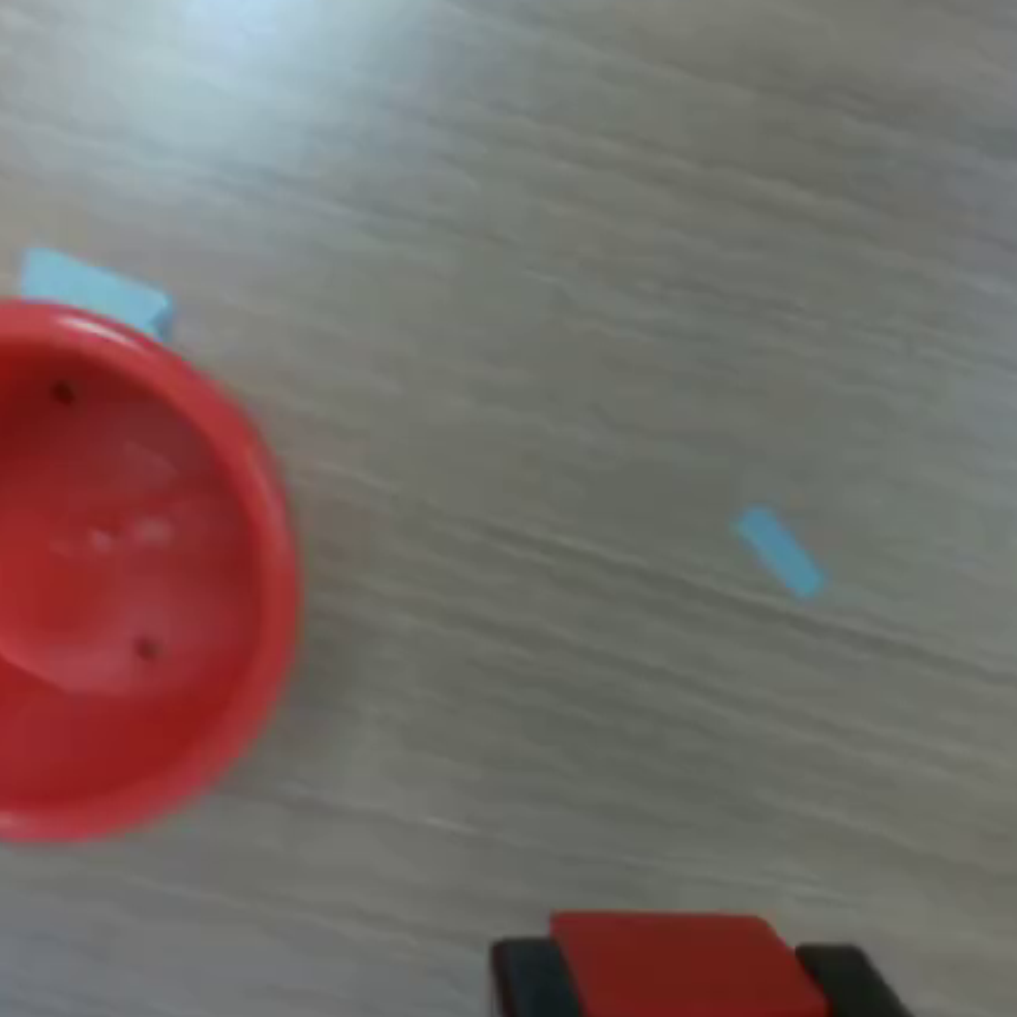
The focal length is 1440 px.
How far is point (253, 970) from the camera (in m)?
0.342
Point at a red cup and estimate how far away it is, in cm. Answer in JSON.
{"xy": [24, 572], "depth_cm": 32.0}
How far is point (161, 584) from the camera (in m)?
0.320
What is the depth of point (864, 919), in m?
0.336
